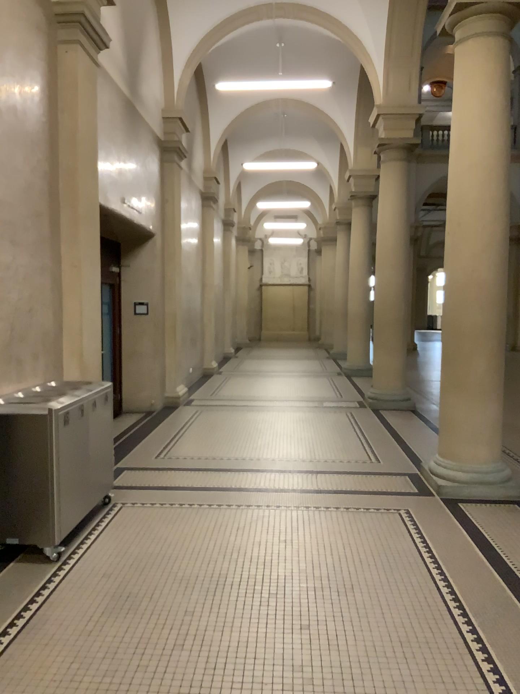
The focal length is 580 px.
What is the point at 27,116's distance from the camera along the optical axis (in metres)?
4.38

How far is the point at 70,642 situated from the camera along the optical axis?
2.83 metres

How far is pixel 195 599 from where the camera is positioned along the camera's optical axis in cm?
323

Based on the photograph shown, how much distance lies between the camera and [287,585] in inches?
133

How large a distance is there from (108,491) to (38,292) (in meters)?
1.74

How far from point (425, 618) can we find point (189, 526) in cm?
182

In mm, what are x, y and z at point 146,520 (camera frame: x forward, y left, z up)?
(4336, 841, -1351)

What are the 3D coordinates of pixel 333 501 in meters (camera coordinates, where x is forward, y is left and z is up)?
(4.75, -0.61, -1.33)

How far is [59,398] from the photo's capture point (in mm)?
3949

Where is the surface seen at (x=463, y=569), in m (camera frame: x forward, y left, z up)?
(3.59, -1.26, -1.42)

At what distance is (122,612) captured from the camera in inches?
122

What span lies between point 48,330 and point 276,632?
3.02 metres

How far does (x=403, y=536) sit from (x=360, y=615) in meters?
1.10

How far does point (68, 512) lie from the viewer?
3867mm

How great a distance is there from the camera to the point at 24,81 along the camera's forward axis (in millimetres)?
4324

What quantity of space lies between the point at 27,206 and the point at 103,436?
1907 millimetres

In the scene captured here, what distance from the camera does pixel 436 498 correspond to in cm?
480
